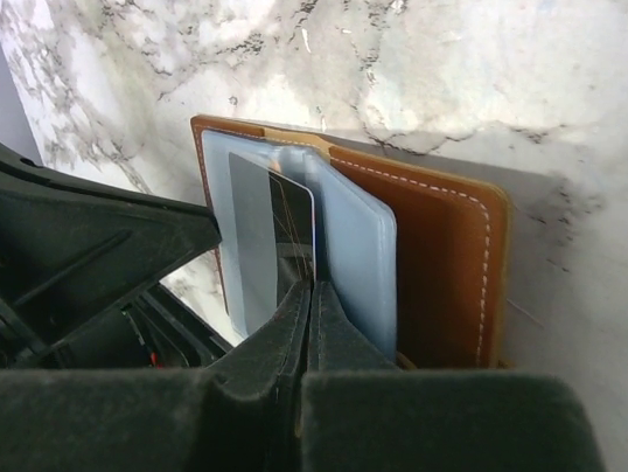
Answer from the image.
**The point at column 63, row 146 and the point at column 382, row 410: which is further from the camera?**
the point at column 63, row 146

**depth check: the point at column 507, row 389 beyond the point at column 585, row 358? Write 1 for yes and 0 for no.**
0

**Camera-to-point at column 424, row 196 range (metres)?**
0.111 m

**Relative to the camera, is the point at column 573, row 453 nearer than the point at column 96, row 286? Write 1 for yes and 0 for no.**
1

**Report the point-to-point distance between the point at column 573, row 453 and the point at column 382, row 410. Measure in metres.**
0.013 m

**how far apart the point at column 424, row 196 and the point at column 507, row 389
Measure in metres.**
0.083 m

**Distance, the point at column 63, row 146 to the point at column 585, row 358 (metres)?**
0.452 m

